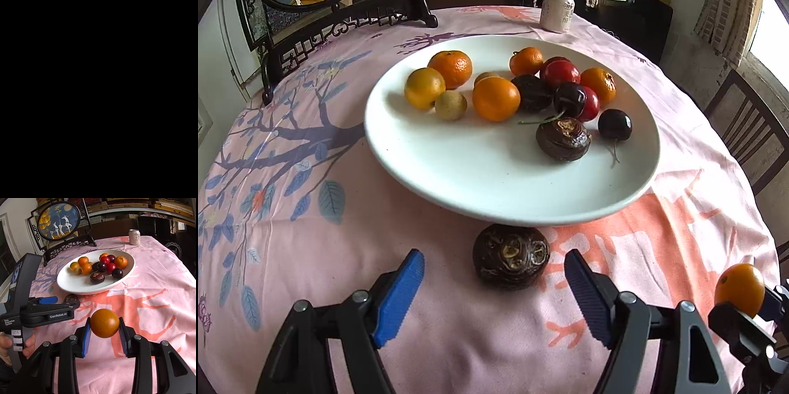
The distance from the camera to the orange fruit located at (105, 322) is 10.0 centimeters.
The drink can located at (134, 237) sits 39.8 centimeters from the camera.
The depth of point (151, 346) is 6.6 centimeters.
